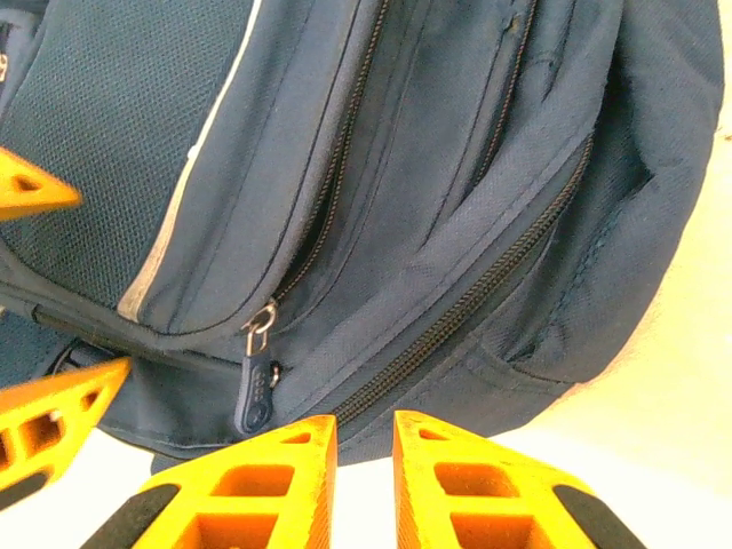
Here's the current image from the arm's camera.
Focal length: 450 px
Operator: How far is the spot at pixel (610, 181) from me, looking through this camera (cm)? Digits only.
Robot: 13.1
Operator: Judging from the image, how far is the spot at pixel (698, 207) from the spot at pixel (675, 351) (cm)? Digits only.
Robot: 5.1
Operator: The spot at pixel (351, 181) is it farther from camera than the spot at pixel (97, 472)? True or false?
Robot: False
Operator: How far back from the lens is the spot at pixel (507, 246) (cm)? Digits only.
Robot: 11.4
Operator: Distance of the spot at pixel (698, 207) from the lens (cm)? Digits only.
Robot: 15.4
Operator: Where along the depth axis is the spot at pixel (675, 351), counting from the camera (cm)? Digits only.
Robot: 14.6
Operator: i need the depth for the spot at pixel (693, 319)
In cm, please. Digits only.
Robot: 14.6
